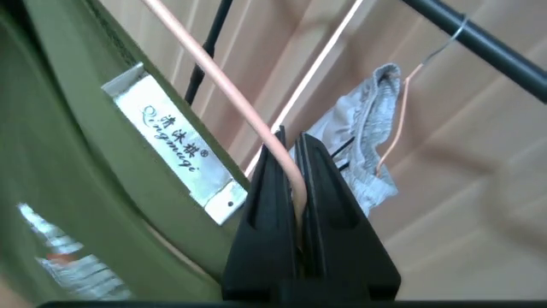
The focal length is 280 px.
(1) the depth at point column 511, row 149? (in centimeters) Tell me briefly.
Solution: From the lens, point column 511, row 149 is about 47.7 centimeters away.
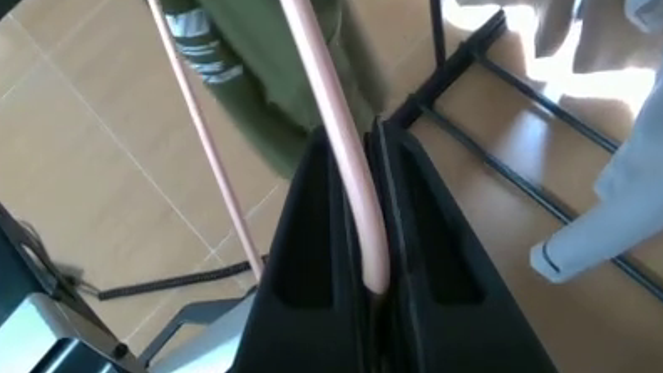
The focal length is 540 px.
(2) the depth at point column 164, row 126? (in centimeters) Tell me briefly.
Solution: From the lens, point column 164, row 126 is about 128.0 centimeters away.
